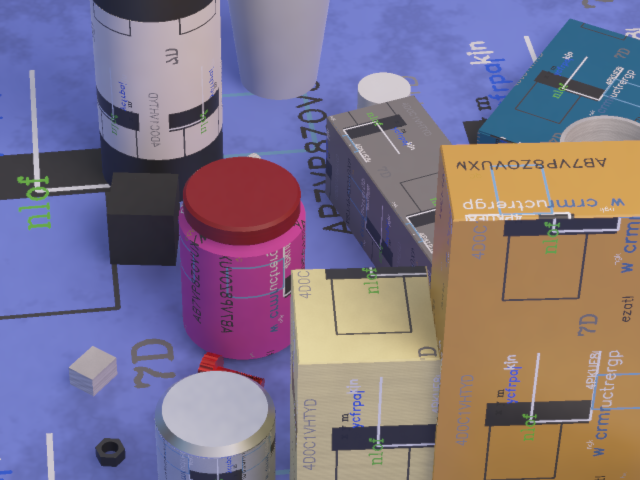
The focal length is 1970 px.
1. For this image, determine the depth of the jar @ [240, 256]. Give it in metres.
1.21 m
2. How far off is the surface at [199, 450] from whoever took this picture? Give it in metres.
1.05 m
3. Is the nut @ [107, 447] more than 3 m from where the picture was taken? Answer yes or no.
No
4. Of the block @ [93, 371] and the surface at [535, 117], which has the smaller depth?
The block @ [93, 371]
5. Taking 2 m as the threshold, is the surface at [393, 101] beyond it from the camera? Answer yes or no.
No
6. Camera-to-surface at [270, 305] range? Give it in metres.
1.25 m
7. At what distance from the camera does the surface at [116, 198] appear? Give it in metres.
1.33 m
